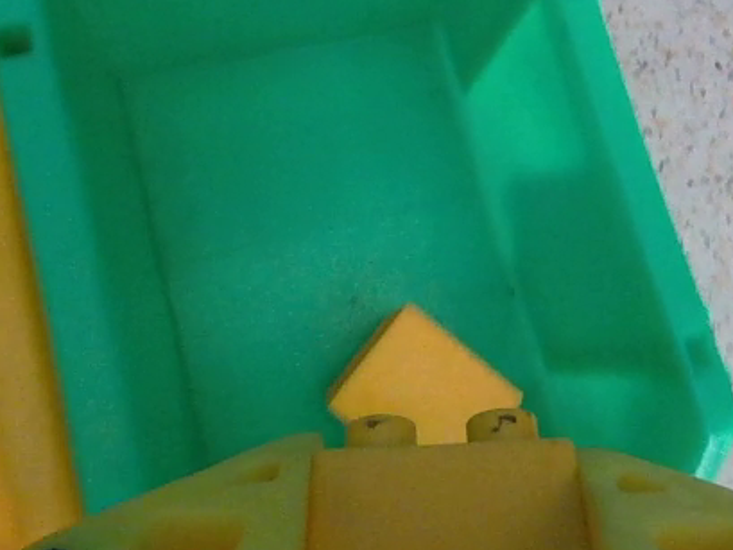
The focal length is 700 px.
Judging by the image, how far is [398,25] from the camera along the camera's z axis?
0.213 m

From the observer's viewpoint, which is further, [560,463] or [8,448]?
[8,448]

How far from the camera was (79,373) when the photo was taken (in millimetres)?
123

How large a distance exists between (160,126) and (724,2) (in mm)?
201

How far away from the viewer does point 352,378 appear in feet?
0.565

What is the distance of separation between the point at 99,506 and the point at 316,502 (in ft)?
0.196

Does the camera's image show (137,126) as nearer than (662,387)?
No

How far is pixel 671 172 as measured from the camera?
22.6 cm

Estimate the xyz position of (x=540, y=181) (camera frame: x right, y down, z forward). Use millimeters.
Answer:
(45, -24, 174)

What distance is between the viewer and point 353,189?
210 millimetres

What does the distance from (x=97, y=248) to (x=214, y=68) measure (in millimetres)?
99

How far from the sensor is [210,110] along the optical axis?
0.208m

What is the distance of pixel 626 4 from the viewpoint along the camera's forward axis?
0.232 meters

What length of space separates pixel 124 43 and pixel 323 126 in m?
0.059

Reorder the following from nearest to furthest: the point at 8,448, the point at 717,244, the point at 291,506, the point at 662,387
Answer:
the point at 291,506, the point at 8,448, the point at 662,387, the point at 717,244

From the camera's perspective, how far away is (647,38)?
231 millimetres

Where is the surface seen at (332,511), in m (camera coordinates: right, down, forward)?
(-0.003, 0.024, 0.074)

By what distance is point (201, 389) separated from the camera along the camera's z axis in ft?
0.650

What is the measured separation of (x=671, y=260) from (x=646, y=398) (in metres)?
0.034

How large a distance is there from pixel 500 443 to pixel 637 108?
0.182m

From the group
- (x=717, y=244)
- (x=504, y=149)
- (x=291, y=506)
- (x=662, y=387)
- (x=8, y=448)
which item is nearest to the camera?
(x=291, y=506)

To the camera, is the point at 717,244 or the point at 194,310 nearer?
the point at 194,310

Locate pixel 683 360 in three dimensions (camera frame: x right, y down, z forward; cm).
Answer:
(6.4, 1.8, 13.6)
